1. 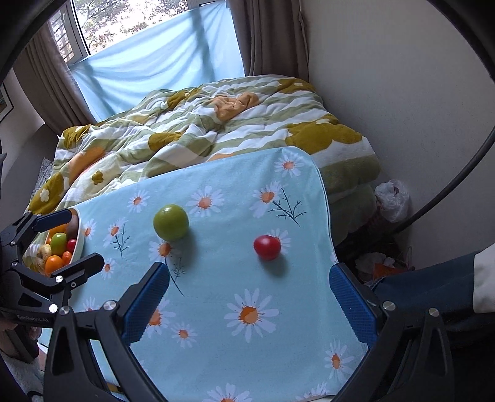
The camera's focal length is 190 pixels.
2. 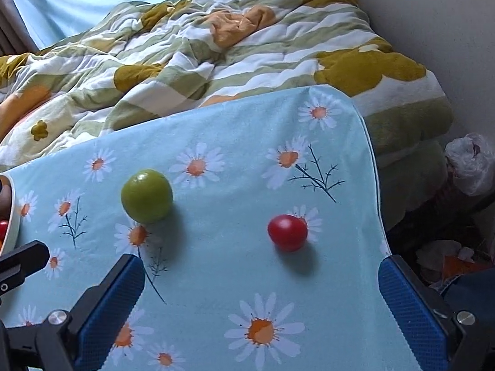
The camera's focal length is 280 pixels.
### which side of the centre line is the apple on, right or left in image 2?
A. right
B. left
B.

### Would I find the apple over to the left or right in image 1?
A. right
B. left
B.

